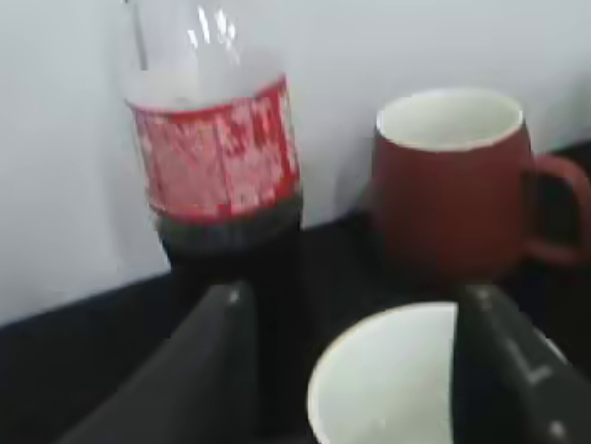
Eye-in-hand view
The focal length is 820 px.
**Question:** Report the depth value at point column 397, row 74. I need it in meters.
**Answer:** 0.480 m

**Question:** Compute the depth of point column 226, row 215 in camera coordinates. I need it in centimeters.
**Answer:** 29.6 cm

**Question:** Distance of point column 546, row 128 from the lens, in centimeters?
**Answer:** 54.2 cm

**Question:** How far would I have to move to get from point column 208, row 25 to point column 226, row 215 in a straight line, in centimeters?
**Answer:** 6.7 cm

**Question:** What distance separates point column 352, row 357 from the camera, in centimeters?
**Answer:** 27.2 cm

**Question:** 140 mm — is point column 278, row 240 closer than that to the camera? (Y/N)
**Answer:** N

